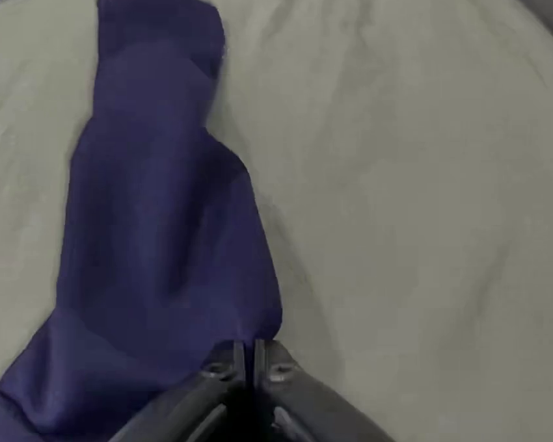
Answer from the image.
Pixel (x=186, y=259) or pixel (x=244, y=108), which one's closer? pixel (x=186, y=259)
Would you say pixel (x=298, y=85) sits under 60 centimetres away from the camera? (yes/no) Yes
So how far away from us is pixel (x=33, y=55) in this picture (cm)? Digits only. 36.7
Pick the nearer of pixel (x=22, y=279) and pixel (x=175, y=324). pixel (x=175, y=324)
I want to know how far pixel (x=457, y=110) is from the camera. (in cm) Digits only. 22.7
